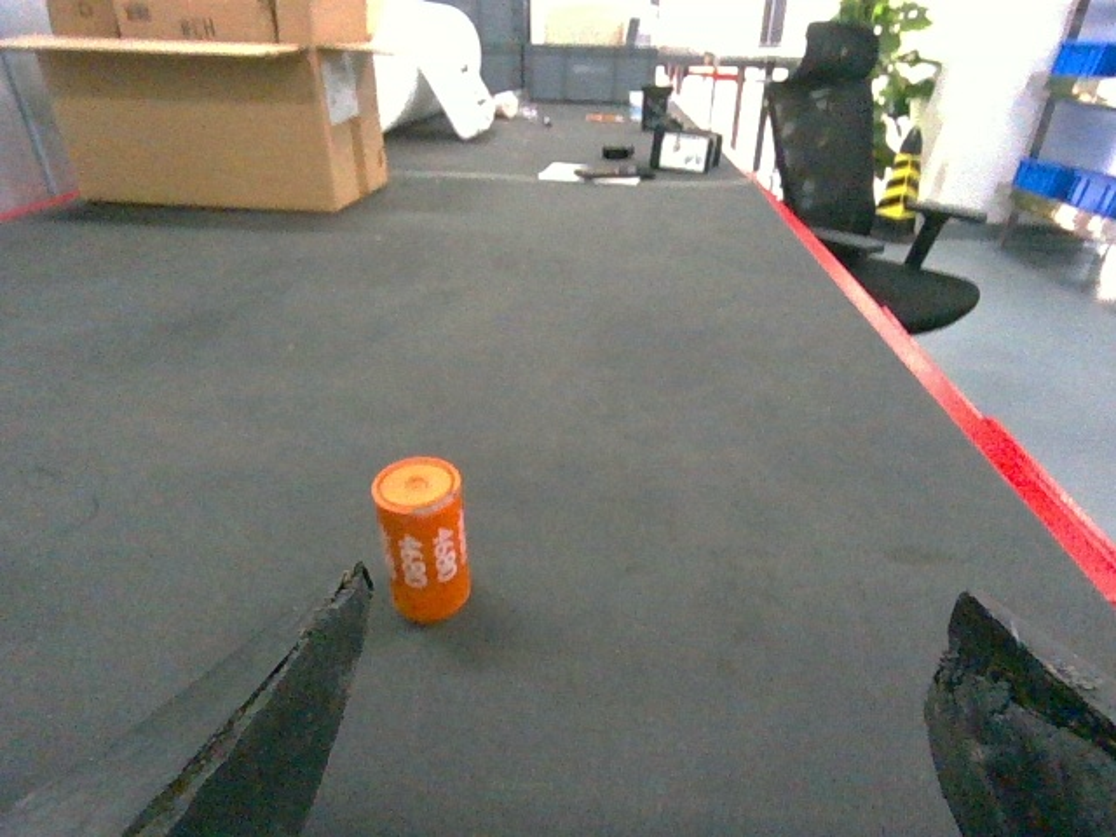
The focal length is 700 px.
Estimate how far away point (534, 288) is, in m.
0.876
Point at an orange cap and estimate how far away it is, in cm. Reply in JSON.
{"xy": [422, 537], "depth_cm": 35.3}
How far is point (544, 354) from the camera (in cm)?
70.5
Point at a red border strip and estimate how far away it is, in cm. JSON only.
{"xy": [977, 436], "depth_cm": 58.4}
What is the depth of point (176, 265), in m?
0.922
